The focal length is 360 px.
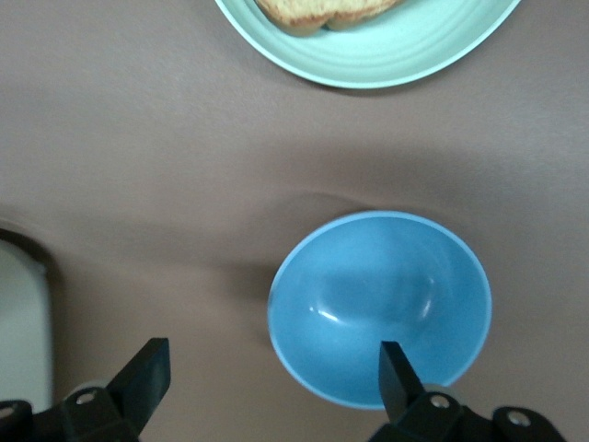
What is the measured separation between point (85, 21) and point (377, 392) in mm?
313

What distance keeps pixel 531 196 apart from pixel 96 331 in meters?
0.348

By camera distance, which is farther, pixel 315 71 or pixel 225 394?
pixel 225 394

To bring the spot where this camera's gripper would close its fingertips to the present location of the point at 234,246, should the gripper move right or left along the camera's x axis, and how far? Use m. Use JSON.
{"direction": "left", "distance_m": 0.036}

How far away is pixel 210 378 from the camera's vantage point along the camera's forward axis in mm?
297

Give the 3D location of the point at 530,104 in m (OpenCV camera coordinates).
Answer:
(0.152, -0.079, 0.231)

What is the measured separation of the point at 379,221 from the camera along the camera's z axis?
24.4cm

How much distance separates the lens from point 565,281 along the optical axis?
0.859 feet

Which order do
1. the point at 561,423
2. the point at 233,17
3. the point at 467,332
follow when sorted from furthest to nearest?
1. the point at 561,423
2. the point at 467,332
3. the point at 233,17

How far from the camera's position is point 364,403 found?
237 millimetres

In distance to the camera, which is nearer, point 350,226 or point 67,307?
point 350,226

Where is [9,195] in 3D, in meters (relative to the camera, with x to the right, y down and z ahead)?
(-0.212, -0.022, 0.261)

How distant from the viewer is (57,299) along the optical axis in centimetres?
28.3

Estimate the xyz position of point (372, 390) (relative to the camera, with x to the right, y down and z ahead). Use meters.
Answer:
(0.052, 0.115, 0.246)

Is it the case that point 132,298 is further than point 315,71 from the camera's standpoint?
Yes

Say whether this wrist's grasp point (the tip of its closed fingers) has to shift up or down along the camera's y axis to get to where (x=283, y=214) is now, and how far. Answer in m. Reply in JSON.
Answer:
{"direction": "up", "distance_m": 0.070}

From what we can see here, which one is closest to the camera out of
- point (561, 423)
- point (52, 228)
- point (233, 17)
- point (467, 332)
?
point (233, 17)

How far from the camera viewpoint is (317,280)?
260 mm

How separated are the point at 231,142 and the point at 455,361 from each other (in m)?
0.208

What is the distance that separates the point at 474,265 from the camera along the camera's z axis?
0.684 feet

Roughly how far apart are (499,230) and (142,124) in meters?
0.262

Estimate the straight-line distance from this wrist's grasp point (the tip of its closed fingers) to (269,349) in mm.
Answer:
130

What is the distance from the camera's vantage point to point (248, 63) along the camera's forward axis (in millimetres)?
230

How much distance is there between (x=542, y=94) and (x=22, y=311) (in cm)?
37.7

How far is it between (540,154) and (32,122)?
349 millimetres

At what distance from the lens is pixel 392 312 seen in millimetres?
268

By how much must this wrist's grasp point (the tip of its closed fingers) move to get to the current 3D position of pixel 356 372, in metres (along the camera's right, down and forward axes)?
(0.053, 0.044, 0.091)
